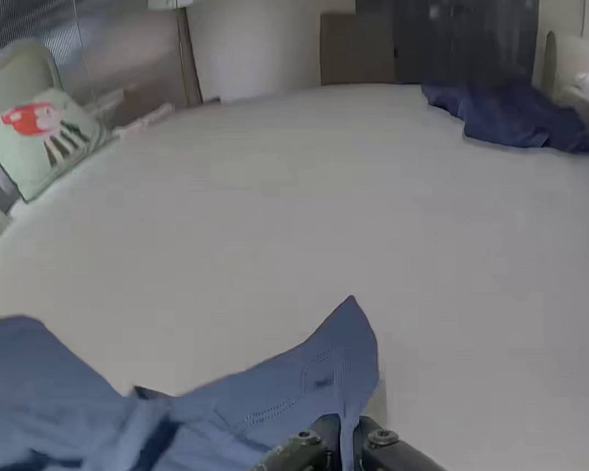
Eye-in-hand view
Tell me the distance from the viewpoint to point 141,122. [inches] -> approximately 40.8 in
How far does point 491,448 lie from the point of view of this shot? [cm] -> approximately 10.1 cm
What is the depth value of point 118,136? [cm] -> approximately 102.6 cm
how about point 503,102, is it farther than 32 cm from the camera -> yes
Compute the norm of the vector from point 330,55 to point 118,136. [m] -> approximately 1.060 m
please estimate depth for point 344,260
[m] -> approximately 0.232 m
